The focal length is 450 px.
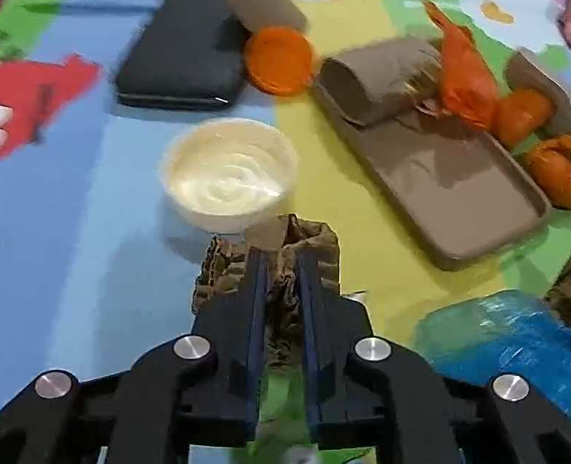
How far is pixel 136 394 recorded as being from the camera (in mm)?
66

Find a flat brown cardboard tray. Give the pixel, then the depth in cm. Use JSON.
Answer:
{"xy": [454, 194], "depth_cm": 20.7}

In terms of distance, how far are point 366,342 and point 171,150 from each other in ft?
0.495

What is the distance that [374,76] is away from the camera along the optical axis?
8.12 inches

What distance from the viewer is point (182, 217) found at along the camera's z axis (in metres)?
0.200

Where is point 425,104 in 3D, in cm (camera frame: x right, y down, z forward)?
(7.2, -6.3, 21.4)

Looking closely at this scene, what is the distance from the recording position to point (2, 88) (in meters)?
0.255

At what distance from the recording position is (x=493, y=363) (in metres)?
0.114

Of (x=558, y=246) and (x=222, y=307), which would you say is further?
(x=558, y=246)

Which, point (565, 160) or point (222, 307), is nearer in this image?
point (222, 307)

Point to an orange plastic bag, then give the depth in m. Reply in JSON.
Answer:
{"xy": [460, 78], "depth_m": 0.208}

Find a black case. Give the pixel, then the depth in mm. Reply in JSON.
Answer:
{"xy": [188, 48], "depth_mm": 257}

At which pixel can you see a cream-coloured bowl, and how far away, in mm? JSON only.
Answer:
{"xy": [229, 174], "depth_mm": 202}

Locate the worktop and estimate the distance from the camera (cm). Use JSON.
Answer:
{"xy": [6, 270], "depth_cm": 17.6}

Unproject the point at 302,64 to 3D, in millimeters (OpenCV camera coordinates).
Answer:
(10, -98, 250)

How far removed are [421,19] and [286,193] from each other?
22.8cm

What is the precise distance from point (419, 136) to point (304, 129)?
0.063 m

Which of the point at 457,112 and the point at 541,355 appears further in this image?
the point at 457,112

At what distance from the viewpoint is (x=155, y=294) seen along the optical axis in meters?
0.177

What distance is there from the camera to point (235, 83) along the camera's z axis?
242 millimetres

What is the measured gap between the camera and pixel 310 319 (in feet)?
0.295

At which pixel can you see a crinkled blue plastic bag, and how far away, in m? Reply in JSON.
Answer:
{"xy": [504, 345], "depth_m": 0.118}
